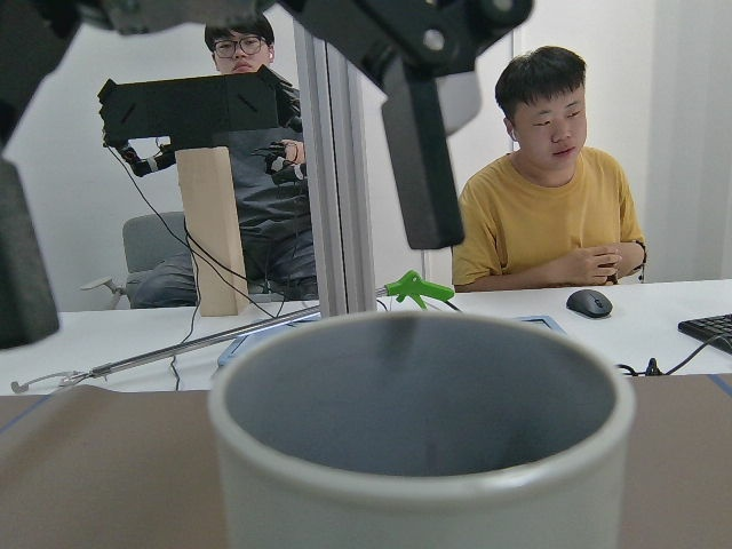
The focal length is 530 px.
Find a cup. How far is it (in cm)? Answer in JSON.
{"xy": [415, 429], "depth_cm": 15.1}
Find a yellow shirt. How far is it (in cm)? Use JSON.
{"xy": [522, 223], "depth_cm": 128.5}
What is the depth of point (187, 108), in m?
1.163
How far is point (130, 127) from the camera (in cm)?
119.3
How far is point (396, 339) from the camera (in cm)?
14.9
